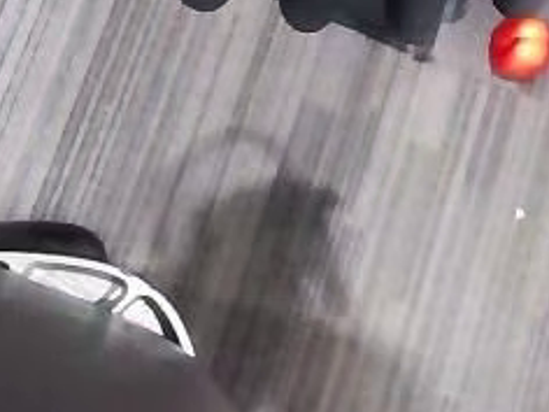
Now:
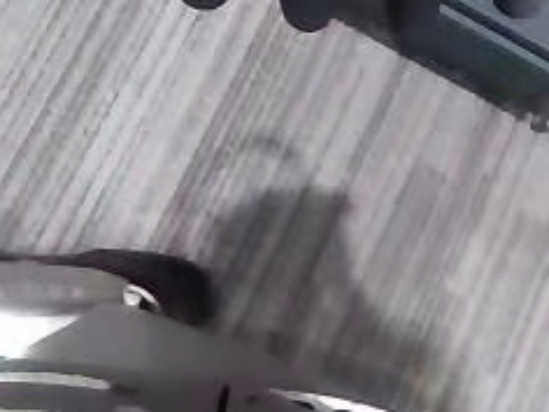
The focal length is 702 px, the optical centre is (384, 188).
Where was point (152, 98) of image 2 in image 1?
[17, 64]
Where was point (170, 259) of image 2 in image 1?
[59, 225]
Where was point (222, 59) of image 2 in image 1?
[86, 17]
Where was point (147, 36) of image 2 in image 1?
[3, 0]
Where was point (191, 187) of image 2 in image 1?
[70, 150]
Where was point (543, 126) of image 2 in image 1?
[425, 56]
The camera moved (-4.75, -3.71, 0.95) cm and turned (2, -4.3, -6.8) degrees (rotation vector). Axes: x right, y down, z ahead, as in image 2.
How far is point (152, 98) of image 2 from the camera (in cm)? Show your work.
Same point in image 1: (17, 64)
Lens distortion: small
With the camera's turn undone = (17, 64) rotated by (-2, 4.3, 6.8) degrees = (99, 55)
Disparity in x = 99 - 152 = -53 px
Pixels from centre = 99 - 384 = -285 px
Depth = (focal length × move right - pixels from centre × move ahead) / disparity = (702 × (-4.75) - (-285) × 0.95) / (-53) = (-3334.5 - (-270.75)) / (-53) = -3063.75 / (-53) = 57.8 cm
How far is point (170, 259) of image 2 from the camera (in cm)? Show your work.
Same point in image 1: (59, 225)
Lens distortion: small
With the camera's turn undone = (59, 225) rotated by (-2, 4.3, 6.8) degrees = (117, 213)
Disparity in x = 117 - 170 = -53 px
Pixels from centre = 117 - 384 = -267 px
Depth = (focal length × move right - pixels from centre × move ahead) / disparity = (702 × (-4.75) - (-267) × 0.95) / (-53) = (-3334.5 - (-253.65)) / (-53) = -3080.85 / (-53) = 58.1 cm
